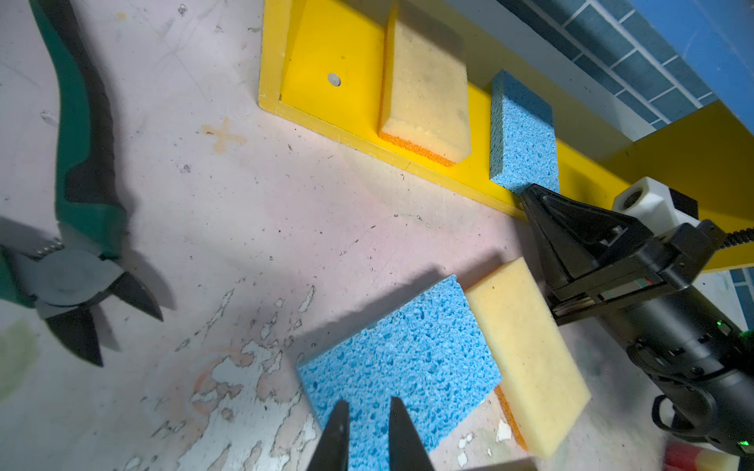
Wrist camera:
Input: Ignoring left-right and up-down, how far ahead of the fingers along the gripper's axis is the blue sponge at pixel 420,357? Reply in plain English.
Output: Looking down the gripper's axis, the fingertips are behind the blue sponge at pixel 420,357 by 2.1 inches.
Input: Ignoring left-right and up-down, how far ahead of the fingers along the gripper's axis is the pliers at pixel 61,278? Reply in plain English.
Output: Looking down the gripper's axis, the fingertips are behind the pliers at pixel 61,278 by 1.2 inches.
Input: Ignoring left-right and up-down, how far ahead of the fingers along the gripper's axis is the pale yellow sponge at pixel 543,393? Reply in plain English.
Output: Looking down the gripper's axis, the fingertips are behind the pale yellow sponge at pixel 543,393 by 2.4 inches.
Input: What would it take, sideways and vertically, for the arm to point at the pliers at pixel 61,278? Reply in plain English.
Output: The gripper is lined up with the pliers at pixel 61,278 once it moves 4.8 inches left and 1.3 inches up.
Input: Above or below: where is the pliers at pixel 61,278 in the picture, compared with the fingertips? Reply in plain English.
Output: The pliers at pixel 61,278 appears above the fingertips in the picture.
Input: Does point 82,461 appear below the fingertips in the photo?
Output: Yes.
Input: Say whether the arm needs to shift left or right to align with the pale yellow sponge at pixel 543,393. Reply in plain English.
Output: In the photo, the pale yellow sponge at pixel 543,393 is found to the right of the gripper.
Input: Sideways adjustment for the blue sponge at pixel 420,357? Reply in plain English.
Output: With respect to the gripper tips, the lateral displacement of the blue sponge at pixel 420,357 is 1.3 inches right.
